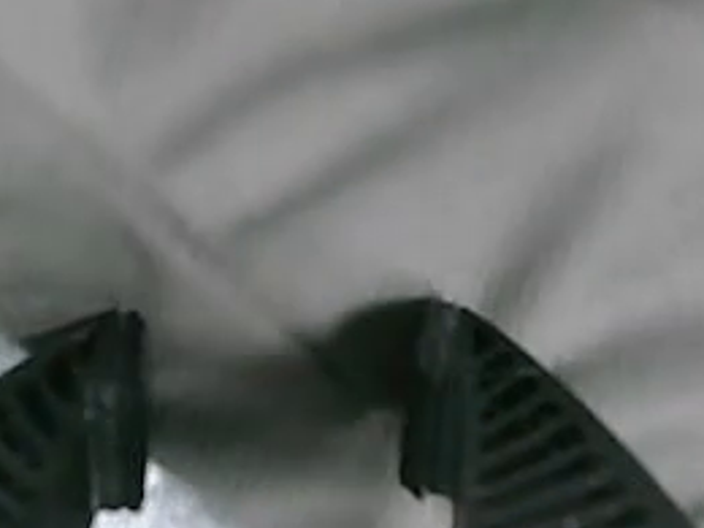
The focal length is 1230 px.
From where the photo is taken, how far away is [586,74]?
146 millimetres

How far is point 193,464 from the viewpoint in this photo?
0.158 metres

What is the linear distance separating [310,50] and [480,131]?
23 millimetres

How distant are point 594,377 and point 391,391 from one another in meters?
0.025

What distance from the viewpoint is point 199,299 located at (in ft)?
0.488

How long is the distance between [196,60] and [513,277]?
4.7cm

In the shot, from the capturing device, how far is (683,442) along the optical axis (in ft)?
0.529

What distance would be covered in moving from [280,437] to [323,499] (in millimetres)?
11

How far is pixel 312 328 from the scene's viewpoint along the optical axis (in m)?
0.152

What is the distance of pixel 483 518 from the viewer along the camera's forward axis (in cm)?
10.2

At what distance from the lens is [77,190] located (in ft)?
0.463

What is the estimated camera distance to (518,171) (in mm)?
148

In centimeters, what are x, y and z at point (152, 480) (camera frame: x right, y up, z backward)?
(-2.9, -3.1, -18.1)

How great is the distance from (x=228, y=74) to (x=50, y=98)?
0.067ft

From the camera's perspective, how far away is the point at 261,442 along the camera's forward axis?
0.158m

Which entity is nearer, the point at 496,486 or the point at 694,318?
the point at 496,486

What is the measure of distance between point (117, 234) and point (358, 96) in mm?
33

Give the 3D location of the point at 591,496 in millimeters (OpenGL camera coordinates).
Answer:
(19, -19, -104)

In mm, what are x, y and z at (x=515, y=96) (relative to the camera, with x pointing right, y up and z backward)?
(19, 20, -145)

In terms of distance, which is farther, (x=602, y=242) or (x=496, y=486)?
(x=602, y=242)
